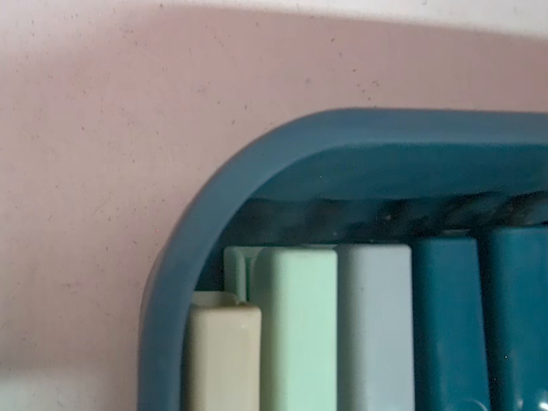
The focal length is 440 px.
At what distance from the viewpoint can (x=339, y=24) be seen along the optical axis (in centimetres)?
19.2

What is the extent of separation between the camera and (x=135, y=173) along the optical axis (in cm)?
14.5

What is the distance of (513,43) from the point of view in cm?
23.5

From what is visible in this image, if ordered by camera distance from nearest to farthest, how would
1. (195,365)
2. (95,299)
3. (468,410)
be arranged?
(195,365)
(95,299)
(468,410)

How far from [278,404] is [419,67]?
0.14 meters

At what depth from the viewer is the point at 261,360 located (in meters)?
0.13

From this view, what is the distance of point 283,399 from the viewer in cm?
12.4

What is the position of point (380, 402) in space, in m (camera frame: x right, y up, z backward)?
(0.028, -0.053, -0.140)

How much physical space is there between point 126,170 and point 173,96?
31 millimetres

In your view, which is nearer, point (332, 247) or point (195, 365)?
point (195, 365)

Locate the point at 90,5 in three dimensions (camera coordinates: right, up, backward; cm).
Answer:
(-6.3, 6.6, -14.2)

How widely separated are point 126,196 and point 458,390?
11.9cm

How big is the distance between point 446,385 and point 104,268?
11.2 cm

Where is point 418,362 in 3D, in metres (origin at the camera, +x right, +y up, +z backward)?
(0.042, -0.046, -0.156)

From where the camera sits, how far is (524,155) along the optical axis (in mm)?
132

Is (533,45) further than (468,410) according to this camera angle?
Yes

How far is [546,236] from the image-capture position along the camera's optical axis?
17.4cm

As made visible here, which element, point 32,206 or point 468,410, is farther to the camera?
point 468,410

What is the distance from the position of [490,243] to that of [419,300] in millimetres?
31

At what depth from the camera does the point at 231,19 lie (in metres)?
0.17

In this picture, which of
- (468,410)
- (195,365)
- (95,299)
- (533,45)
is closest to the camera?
(195,365)

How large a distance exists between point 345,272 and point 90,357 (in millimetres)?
84

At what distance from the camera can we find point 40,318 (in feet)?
0.41
